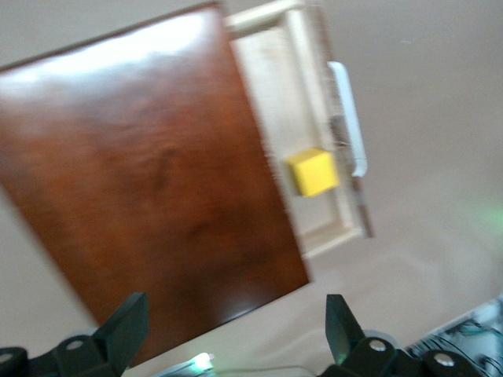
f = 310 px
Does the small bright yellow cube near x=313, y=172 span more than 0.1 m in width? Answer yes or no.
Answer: No.
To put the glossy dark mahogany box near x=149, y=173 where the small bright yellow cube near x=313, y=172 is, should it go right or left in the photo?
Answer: Right.
